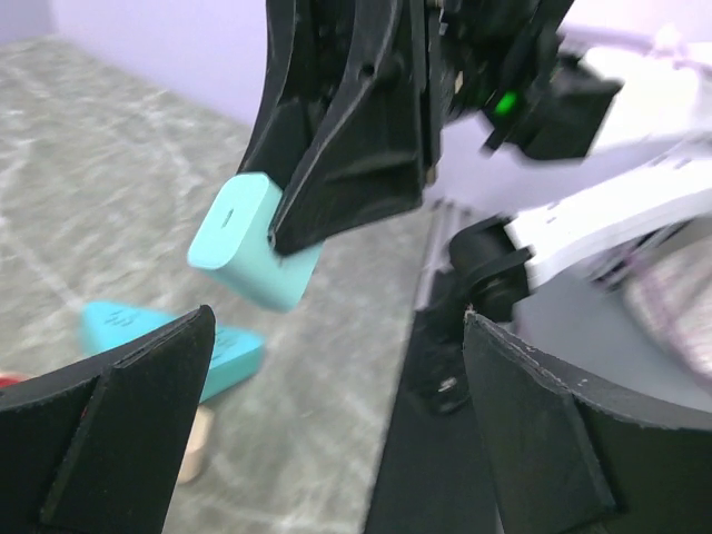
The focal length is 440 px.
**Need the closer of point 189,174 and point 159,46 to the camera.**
point 189,174

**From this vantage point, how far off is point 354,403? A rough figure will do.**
416 mm

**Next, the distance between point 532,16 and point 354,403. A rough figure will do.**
336 mm

